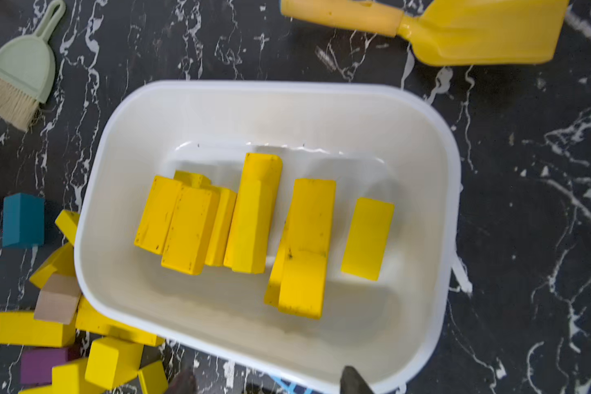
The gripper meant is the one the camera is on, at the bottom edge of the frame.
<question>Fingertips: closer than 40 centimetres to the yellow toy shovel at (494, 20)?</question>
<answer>yes</answer>
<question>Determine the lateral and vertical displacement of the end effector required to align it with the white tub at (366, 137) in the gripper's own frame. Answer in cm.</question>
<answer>right 6.9 centimetres, then up 5.2 centimetres</answer>
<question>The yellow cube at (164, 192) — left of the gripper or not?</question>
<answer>yes</answer>
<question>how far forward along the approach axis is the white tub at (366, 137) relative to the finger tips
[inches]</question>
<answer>5.6 inches</answer>
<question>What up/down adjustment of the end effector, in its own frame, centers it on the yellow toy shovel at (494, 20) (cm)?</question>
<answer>up 12.3 centimetres</answer>
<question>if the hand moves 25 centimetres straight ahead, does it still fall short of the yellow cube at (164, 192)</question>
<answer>no</answer>
